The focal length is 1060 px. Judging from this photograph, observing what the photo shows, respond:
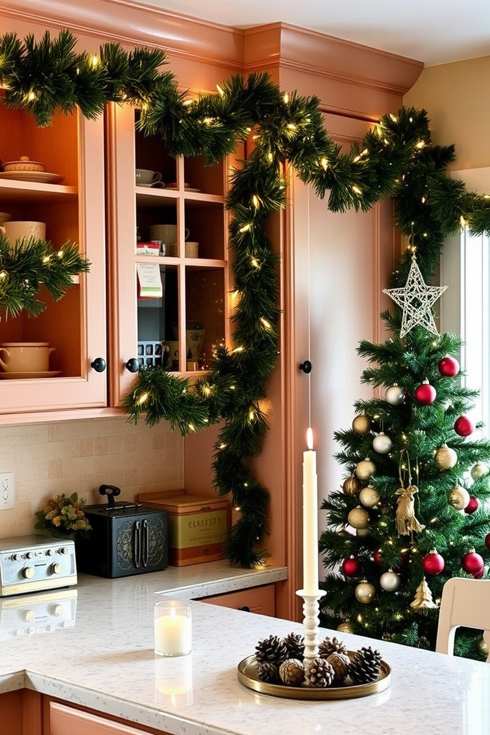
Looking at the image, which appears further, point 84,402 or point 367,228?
point 367,228

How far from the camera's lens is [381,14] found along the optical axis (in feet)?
10.3

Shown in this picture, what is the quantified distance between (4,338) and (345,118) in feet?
4.66

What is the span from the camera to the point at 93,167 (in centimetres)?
288

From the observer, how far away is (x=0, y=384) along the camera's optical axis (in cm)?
267

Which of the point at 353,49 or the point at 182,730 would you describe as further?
the point at 353,49

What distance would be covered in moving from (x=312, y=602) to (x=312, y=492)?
22 centimetres

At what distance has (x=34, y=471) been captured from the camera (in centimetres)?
322

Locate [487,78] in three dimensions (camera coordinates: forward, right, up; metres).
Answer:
(3.59, 0.81, 0.97)

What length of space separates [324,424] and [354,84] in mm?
1127

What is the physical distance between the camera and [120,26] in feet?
9.71

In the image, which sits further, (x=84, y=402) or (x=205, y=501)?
(x=205, y=501)

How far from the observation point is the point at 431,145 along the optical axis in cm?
372

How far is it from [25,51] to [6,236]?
46 cm

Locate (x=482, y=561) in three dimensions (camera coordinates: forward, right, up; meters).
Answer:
(3.09, 0.69, -0.57)

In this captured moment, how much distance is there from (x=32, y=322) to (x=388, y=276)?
4.54ft

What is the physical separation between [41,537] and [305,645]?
1.30 m

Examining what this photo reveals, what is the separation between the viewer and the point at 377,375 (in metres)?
3.21

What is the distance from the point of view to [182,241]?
3.13 meters

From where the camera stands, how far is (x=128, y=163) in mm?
2968

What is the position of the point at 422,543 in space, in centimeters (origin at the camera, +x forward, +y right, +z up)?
(304, 51, -50)

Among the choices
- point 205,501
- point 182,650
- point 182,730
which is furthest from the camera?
point 205,501

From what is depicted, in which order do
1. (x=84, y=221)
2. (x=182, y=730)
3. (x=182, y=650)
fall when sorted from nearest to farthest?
(x=182, y=730)
(x=182, y=650)
(x=84, y=221)
